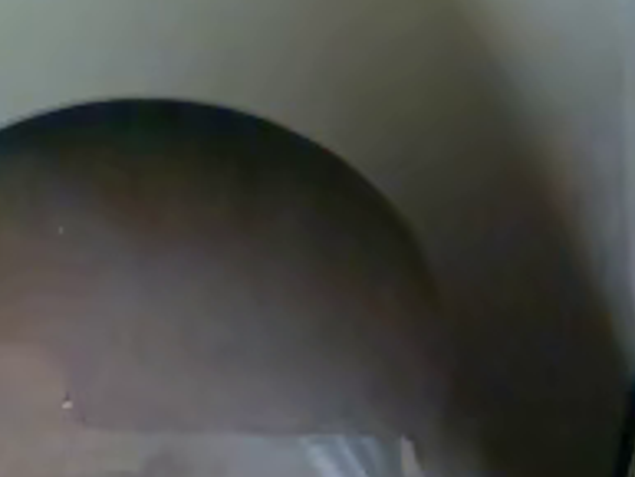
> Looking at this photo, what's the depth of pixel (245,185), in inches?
3.1 in
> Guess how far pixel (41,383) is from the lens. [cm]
8.4 cm
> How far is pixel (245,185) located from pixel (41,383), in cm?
2.3 cm
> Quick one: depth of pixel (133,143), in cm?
7.7 cm
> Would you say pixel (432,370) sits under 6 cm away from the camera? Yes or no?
no
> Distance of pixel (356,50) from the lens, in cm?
7.7 cm
